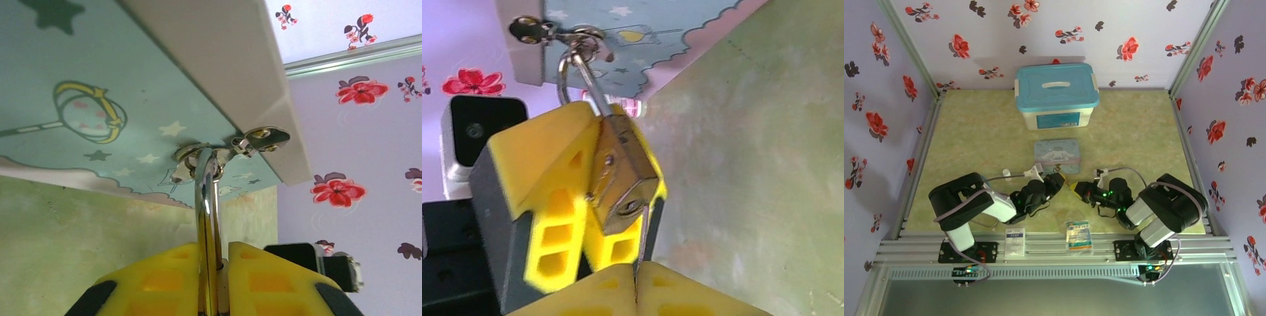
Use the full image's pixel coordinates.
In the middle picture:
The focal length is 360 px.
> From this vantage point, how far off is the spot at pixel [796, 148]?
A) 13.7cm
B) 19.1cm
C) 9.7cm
A
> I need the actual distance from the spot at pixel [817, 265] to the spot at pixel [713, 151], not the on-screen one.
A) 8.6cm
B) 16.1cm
A
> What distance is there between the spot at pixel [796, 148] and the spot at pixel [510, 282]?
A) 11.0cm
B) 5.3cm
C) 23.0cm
A
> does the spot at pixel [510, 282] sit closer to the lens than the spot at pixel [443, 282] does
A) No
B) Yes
B
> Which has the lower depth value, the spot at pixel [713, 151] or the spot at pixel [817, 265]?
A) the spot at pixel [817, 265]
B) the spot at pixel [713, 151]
A
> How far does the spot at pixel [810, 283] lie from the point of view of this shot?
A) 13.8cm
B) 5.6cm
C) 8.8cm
A
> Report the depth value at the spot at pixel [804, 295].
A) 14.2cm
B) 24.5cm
A
